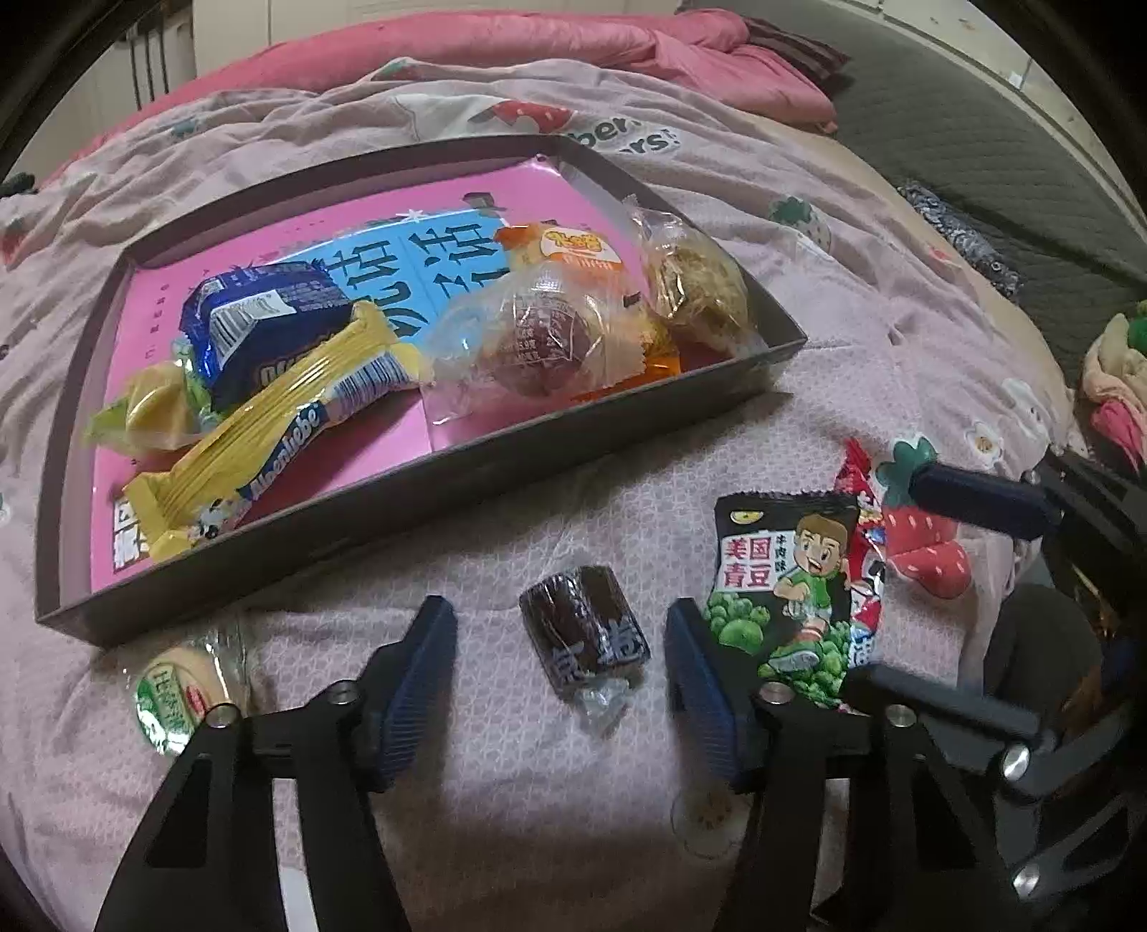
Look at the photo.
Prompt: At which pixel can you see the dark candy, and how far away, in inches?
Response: (585, 635), 4.2 inches

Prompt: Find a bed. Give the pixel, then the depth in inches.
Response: (825, 287), 9.2 inches

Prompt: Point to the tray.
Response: (431, 495)

